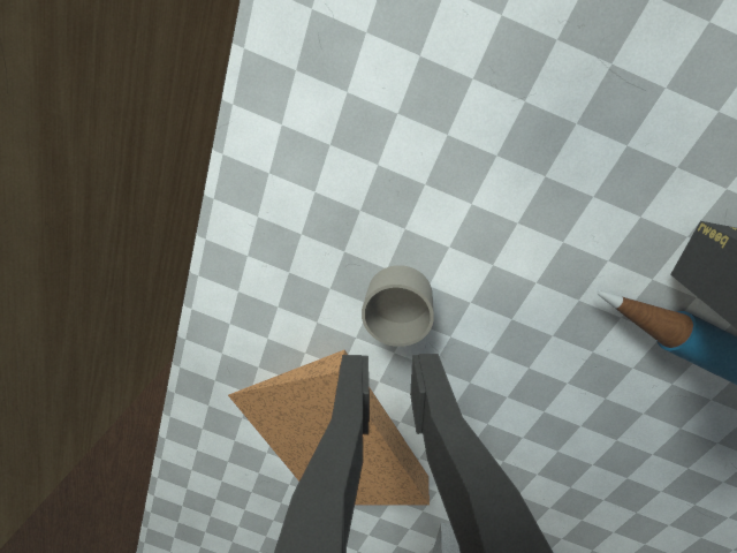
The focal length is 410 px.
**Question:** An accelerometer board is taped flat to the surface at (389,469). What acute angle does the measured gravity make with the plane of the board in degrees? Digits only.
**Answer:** 77

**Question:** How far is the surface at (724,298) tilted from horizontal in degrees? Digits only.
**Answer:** 90

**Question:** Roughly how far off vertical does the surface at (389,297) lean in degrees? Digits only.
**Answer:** 90

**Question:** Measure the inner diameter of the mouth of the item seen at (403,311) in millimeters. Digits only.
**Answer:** 29

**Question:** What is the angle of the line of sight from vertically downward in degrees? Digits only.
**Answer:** 27

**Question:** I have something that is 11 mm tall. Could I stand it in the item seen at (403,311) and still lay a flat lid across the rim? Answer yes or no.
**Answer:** yes

